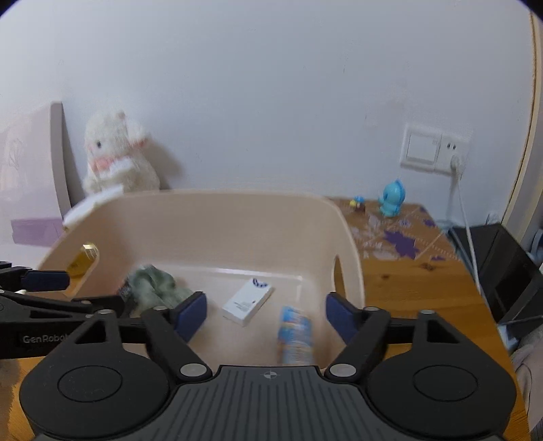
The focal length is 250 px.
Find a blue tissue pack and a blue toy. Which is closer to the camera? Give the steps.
Blue tissue pack: at (295, 334), depth ≈ 23.7 cm
Blue toy: at (392, 198), depth ≈ 45.2 cm
Comparison: 23.7 < 45.2
Answer: blue tissue pack
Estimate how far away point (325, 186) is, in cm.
52.2
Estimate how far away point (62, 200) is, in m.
0.481
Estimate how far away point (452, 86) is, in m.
0.356
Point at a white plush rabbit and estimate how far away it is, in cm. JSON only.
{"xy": [115, 153], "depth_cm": 38.8}
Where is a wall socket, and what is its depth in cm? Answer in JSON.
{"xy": [451, 152], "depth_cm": 43.8}
